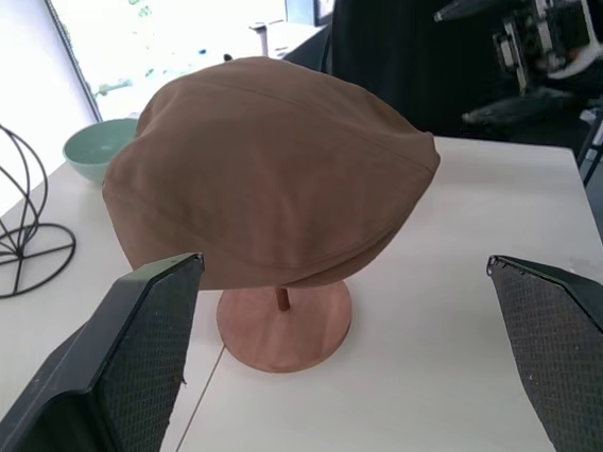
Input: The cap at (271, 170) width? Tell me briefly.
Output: The cap at (271, 170) is roughly 17.2 cm across.
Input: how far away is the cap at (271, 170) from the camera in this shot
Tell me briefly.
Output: Measured from the camera, the cap at (271, 170) is 24.3 cm away.
